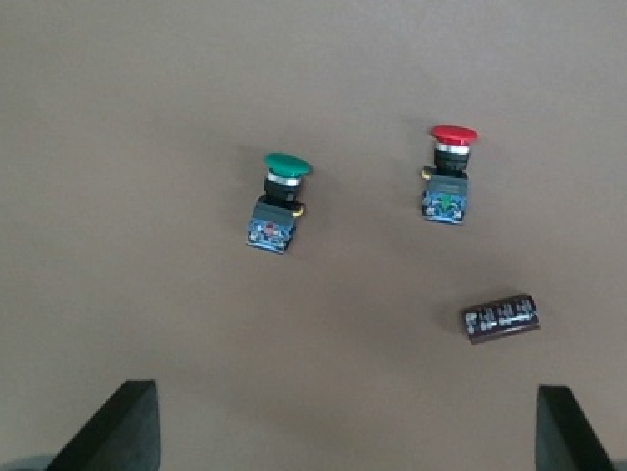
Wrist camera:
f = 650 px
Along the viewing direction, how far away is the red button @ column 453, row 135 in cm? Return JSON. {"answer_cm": 52.3}
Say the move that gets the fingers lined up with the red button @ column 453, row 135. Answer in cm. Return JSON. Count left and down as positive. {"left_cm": -6.0, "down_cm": -4.3}
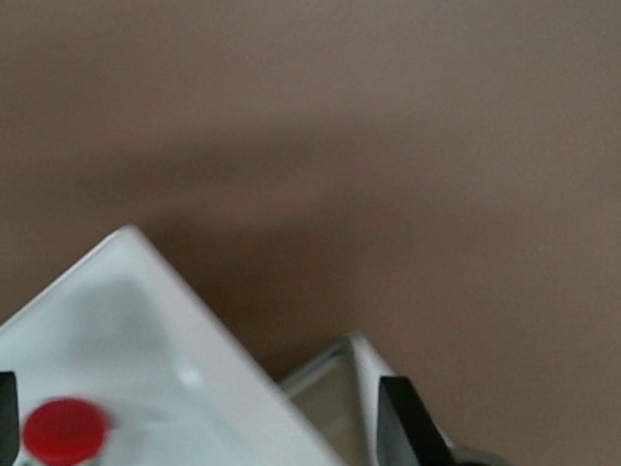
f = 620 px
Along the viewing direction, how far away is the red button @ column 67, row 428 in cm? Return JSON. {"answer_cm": 23.6}
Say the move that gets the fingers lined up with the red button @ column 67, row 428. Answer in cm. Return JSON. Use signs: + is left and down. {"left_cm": 5.7, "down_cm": 4.9}
